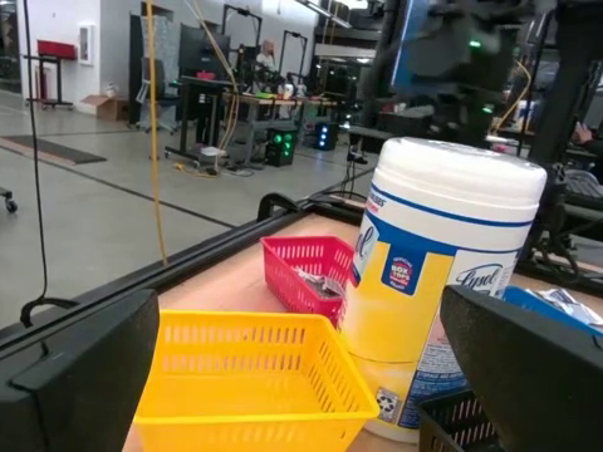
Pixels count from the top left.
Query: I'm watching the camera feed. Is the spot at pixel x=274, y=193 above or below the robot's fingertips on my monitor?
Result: above
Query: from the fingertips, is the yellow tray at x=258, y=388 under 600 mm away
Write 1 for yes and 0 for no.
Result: 1
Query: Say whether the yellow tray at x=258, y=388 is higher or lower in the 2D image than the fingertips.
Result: lower
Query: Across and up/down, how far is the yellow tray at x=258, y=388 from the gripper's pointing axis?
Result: 12 mm to the left, 180 mm down
